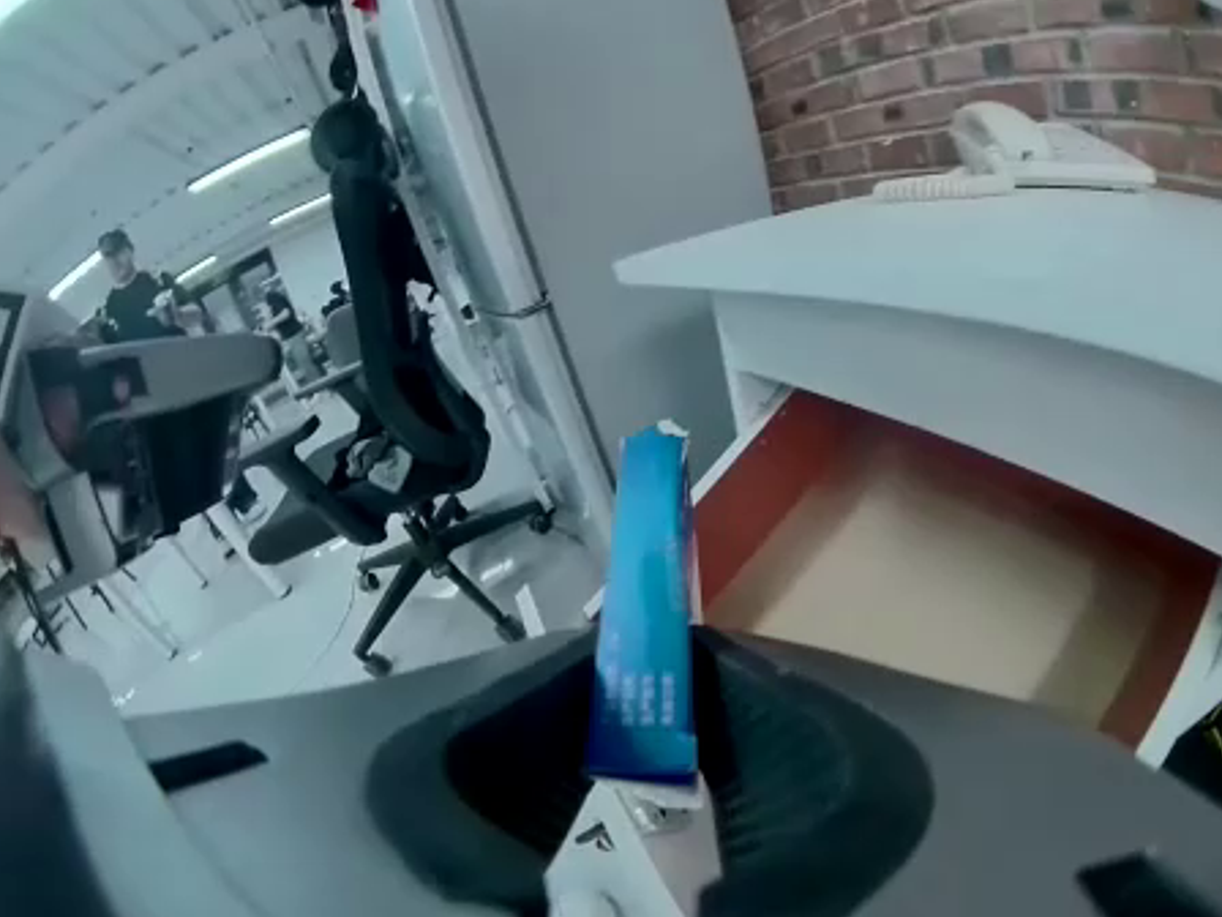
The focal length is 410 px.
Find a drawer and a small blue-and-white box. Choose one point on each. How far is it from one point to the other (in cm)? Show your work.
Drawer: pixel (983, 555), depth: about 23.3 cm
Small blue-and-white box: pixel (650, 596), depth: about 10.0 cm
Offset in the image plane: about 23.2 cm
Depth offset = 23.3 - 10.0 = 13.3 cm
Straight-line distance = sqrt(offset in the image plane^2 + depth offset^2) = sqrt(23.2^2 + 13.3^2) = 26.7 cm
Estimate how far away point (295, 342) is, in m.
3.830
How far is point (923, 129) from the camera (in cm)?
47.1
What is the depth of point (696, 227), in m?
0.652
